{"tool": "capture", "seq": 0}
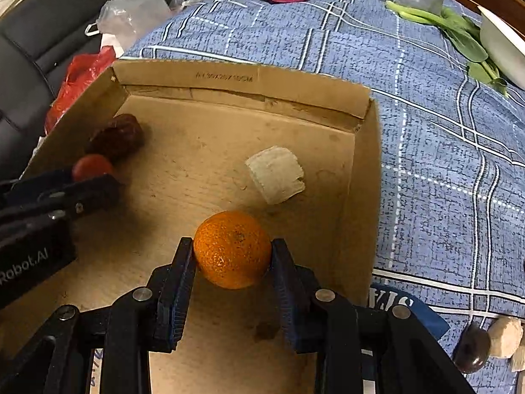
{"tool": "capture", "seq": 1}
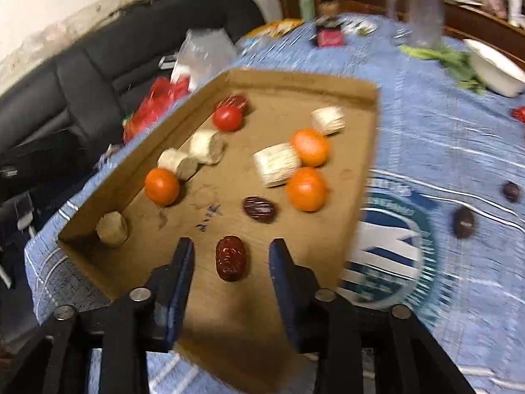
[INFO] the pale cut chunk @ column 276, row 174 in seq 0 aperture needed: 25 millimeters.
